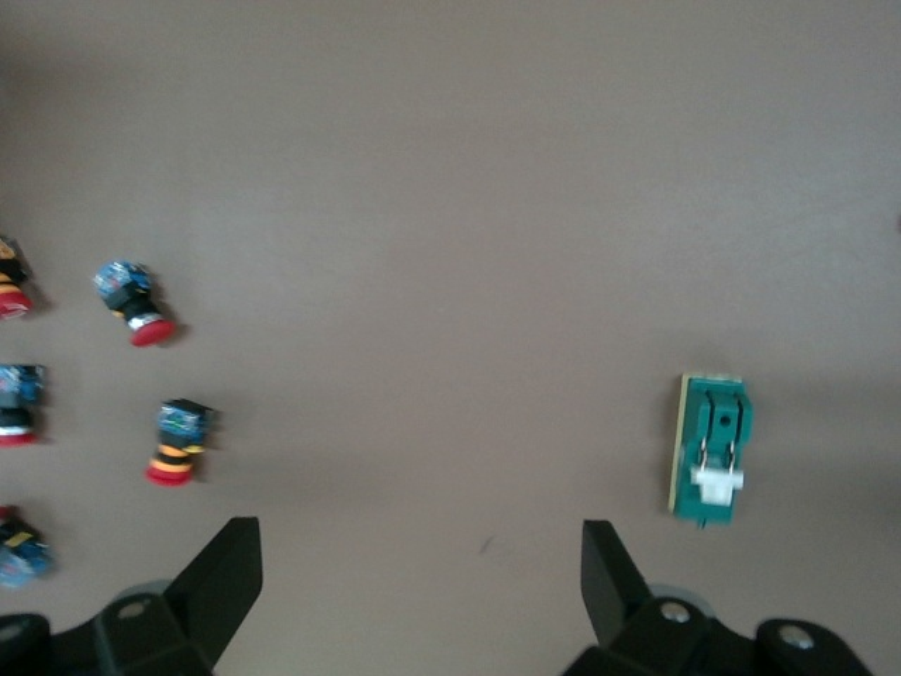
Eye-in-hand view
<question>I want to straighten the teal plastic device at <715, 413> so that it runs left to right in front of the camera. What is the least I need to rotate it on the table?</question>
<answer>86 deg.</answer>
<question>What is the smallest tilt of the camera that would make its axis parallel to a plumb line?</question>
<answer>7 deg.</answer>
